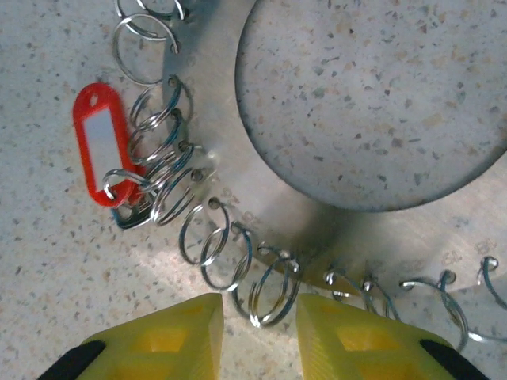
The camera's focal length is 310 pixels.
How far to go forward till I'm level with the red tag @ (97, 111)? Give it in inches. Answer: 2.0in
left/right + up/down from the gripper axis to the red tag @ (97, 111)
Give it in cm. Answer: left by 6.2cm and up by 4.8cm
